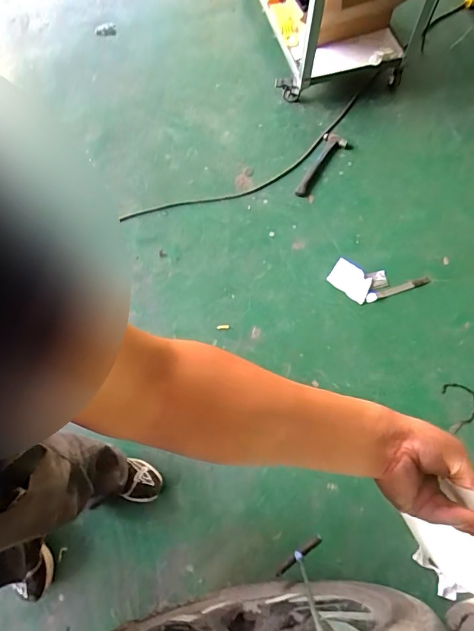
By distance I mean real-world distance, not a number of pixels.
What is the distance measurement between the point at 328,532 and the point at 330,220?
106.1 cm

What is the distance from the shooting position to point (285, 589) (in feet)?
3.65

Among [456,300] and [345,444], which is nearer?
[345,444]

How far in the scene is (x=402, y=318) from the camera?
4.935 ft

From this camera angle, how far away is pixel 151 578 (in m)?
1.23

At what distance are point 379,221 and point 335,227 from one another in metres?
0.17

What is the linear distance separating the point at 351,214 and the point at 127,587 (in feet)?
4.69

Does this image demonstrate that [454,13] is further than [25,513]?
Yes

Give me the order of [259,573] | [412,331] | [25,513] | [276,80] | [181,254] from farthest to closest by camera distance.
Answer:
[276,80] → [181,254] → [412,331] → [259,573] → [25,513]

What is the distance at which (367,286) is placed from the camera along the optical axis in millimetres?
1536

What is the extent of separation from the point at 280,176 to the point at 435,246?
62.6 centimetres

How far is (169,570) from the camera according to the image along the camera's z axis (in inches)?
48.56

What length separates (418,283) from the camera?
152.6 cm

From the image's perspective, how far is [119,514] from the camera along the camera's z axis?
4.231 feet

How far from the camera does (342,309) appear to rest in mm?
1502

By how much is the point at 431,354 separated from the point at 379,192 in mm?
658

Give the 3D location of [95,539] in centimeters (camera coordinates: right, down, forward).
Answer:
(-41.4, 65.7, 127.6)

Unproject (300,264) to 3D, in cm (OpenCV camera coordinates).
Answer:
(22.8, -18.3, 157.1)

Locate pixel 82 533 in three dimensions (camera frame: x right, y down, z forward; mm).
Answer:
(-456, 641, 1282)

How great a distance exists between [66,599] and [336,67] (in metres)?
2.33

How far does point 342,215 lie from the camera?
5.415 ft

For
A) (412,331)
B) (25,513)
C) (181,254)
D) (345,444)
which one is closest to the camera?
(345,444)

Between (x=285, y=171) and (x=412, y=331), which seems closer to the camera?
(x=412, y=331)
